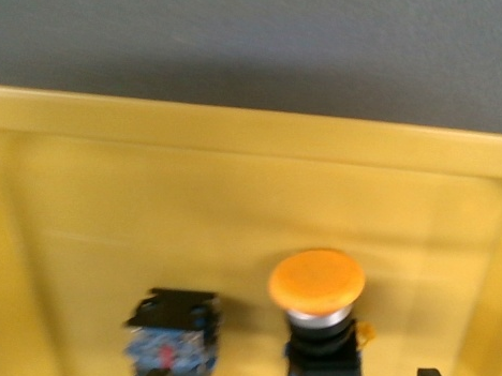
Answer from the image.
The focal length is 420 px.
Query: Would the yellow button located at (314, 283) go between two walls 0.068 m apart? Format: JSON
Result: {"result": true}
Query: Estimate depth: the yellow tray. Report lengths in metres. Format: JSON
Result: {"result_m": 0.182}
